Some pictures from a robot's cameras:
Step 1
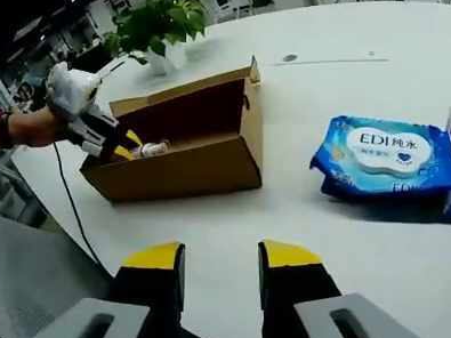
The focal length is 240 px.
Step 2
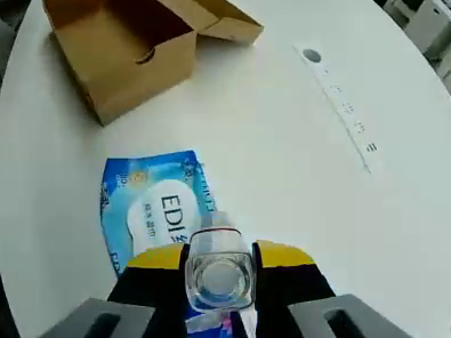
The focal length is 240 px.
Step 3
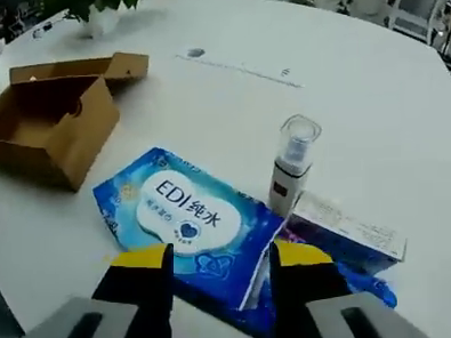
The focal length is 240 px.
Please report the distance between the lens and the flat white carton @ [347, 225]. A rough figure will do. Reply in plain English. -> It's about 18 centimeters away.
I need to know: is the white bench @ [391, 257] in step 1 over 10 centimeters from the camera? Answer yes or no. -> yes
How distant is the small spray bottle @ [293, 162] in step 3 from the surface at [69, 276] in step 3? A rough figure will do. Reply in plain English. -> Estimated: 27 centimeters.
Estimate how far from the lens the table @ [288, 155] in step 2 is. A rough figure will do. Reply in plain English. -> Roughly 33 centimeters from the viewpoint.
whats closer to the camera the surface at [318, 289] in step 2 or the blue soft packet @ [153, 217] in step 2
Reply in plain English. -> That would be the surface at [318, 289] in step 2.
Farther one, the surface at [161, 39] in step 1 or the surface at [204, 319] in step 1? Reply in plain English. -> The surface at [161, 39] in step 1 is more distant.
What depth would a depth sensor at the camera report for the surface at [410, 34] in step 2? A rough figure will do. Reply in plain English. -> Its depth is about 184 centimeters.
